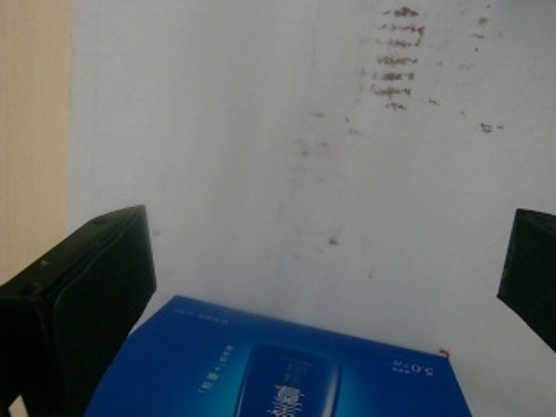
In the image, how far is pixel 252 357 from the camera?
272mm

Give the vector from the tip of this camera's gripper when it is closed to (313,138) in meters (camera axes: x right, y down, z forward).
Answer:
(0.015, -0.063, 0.184)

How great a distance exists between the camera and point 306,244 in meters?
0.315

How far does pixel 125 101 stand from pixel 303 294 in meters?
0.222

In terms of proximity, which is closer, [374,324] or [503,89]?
[503,89]

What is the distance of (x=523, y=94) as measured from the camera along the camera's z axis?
26.5cm

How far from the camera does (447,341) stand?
309 millimetres

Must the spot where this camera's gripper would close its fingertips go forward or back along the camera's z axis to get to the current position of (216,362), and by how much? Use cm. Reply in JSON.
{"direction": "forward", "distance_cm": 14.8}

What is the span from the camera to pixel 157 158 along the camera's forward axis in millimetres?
325

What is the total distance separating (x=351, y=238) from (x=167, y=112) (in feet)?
0.605

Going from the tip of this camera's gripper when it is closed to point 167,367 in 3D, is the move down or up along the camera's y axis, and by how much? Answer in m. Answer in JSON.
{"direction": "down", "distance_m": 0.097}

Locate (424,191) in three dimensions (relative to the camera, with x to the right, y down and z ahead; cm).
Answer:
(11.4, -1.3, 29.0)

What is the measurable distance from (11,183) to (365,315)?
1.188 feet

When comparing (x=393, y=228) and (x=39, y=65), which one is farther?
(x=39, y=65)

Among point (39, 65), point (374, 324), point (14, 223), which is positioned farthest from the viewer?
point (14, 223)

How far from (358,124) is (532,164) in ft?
0.431

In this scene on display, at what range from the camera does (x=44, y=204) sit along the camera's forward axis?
14.76 inches

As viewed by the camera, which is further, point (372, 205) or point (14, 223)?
point (14, 223)

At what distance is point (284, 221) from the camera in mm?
315

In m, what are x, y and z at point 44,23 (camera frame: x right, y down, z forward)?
(-0.206, -0.163, 0.337)

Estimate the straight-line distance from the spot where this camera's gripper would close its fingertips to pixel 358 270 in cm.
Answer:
21.0

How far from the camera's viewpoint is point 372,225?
30.2 centimetres

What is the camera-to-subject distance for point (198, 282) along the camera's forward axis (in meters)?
0.340

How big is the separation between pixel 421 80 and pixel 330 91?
6.7 centimetres

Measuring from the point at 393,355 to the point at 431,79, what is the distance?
0.217 meters

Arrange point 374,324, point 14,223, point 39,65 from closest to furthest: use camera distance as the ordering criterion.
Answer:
point 374,324, point 39,65, point 14,223

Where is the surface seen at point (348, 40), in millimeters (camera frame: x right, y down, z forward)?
(53, -125, 279)
